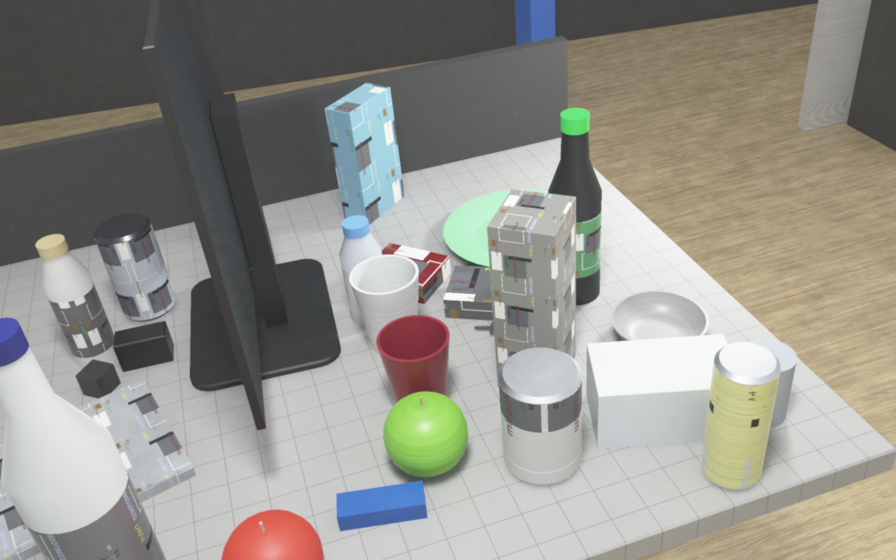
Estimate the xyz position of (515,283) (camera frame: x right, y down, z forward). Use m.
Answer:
(0.065, 0.004, 0.808)

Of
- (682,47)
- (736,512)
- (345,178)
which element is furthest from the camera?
(682,47)

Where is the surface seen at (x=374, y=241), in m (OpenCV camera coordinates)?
(-0.083, -0.044, 0.962)

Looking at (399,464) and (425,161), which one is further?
(425,161)

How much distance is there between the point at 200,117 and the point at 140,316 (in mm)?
377

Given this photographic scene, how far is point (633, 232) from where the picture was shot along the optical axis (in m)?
1.120

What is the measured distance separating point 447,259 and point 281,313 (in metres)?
0.217

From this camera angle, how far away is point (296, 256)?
1.142m

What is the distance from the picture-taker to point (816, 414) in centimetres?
82.6

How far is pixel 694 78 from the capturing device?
3049 millimetres

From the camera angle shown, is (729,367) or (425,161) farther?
(425,161)

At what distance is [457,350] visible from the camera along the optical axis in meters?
0.952

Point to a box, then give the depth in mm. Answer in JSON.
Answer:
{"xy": [533, 274], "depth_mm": 793}

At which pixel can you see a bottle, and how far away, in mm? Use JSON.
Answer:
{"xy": [589, 200], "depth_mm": 922}

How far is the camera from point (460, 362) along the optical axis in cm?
93.5

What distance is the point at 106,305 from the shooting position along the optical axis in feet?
3.559

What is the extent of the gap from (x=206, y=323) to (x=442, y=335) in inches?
12.96

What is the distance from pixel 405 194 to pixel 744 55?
2.366 metres

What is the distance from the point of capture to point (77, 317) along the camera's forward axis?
3.091 ft
